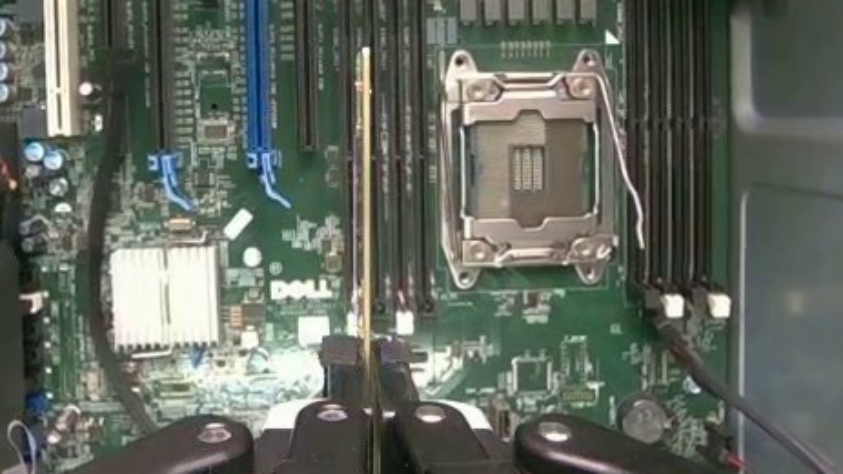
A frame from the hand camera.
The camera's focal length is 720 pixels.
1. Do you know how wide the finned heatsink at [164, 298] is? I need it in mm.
Roughly 45 mm
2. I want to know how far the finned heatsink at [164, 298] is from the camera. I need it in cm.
Roughly 30.4 cm
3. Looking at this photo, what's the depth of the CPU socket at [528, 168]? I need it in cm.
Roughly 31.1 cm
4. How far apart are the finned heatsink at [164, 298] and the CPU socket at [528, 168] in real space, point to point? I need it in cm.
Roughly 16.6 cm
